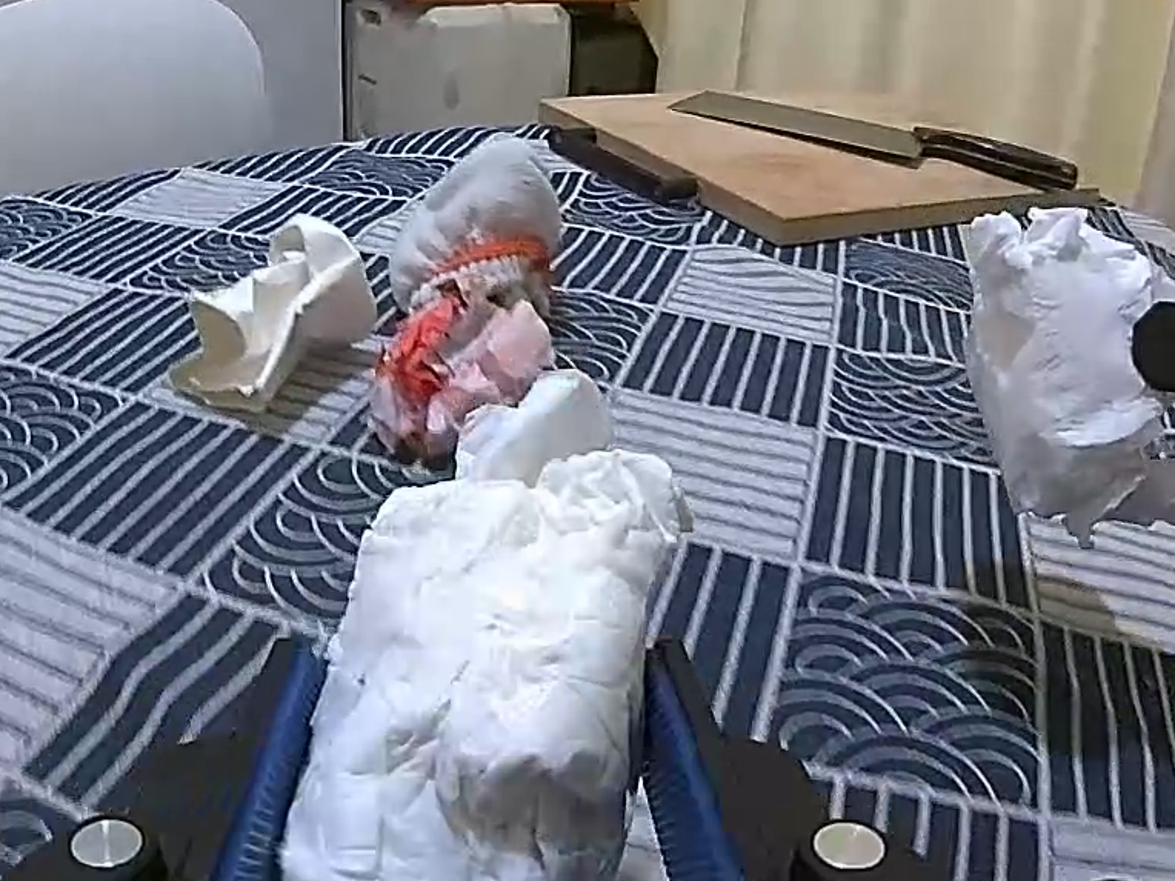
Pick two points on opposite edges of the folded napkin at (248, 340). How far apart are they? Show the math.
Real span ≈ 7.9 cm
Edges: (183, 391), (359, 254)
Span in the image = √((359 - 183)² + (391 - 254)²) = 223 px
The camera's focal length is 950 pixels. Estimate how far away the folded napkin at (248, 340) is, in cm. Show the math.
Distance = focal length · real span / span in the image = 950 · 7.9 / 223 = 33.7 cm
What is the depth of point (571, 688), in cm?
9.7
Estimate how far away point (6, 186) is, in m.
0.874
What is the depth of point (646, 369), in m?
0.355
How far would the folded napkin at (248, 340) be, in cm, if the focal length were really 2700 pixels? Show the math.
Distance = focal length · real span / span in the image = 2700 · 7.9 / 223 = 95.7 cm
